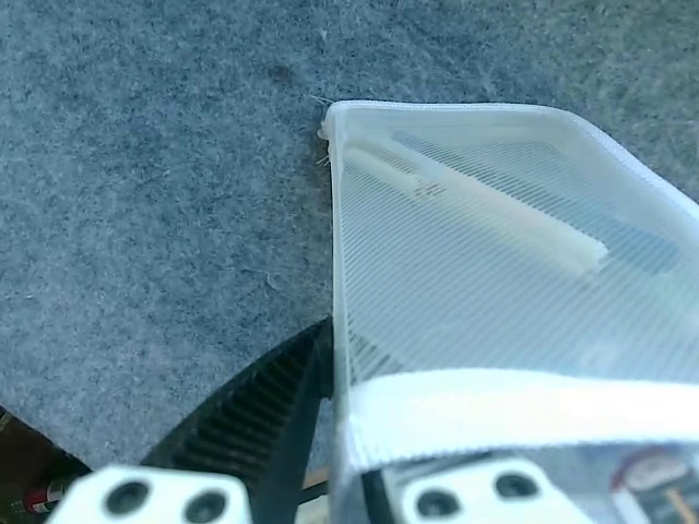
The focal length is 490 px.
the white pen at (x=480, y=213) observed depth = 0.229 meters
distance from camera to point (x=354, y=179) = 0.236 meters
depth gap point (x=285, y=252) vs point (x=386, y=452) = 0.170 meters
point (x=312, y=288) distance from lens = 0.258 meters
